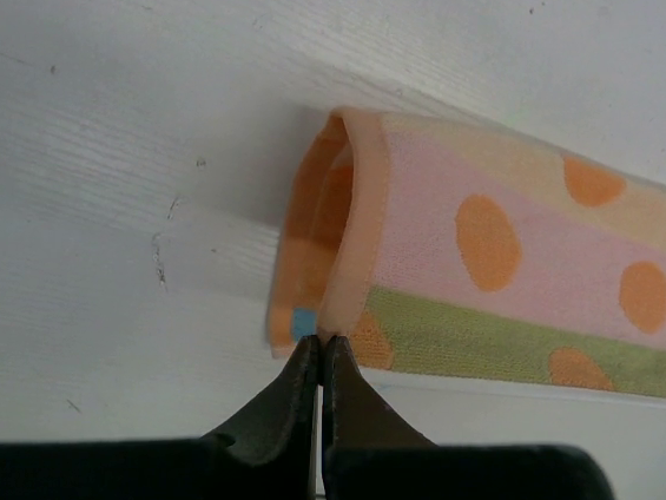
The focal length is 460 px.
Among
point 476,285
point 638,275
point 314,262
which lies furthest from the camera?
point 638,275

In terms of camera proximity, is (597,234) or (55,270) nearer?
(55,270)

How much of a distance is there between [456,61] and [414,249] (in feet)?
0.312

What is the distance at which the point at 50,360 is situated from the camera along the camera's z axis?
215mm

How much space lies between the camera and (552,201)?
0.728 ft

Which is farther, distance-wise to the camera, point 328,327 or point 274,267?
point 274,267

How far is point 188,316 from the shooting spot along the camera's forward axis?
0.223 meters

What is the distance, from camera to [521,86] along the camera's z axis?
22.0cm

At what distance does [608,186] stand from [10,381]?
12.28 inches

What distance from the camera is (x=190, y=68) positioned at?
0.186 meters

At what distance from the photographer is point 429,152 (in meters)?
0.192

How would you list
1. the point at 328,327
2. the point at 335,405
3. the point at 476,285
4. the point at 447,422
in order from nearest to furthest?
the point at 335,405 < the point at 328,327 < the point at 476,285 < the point at 447,422

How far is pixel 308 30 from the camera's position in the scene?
0.191m

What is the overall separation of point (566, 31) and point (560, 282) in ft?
0.396

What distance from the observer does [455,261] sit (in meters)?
0.189

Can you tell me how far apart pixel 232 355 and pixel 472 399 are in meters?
0.155

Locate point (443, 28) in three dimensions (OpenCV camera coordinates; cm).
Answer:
(4.9, -9.7, 20.3)

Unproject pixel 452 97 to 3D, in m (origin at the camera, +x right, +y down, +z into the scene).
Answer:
(0.056, -0.071, 0.214)

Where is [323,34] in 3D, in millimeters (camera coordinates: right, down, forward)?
(-4, -89, 192)

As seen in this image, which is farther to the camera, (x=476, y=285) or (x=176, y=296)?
(x=176, y=296)

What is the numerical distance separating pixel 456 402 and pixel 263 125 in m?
0.203

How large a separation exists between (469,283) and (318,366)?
98mm

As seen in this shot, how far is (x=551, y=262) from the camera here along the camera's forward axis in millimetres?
219
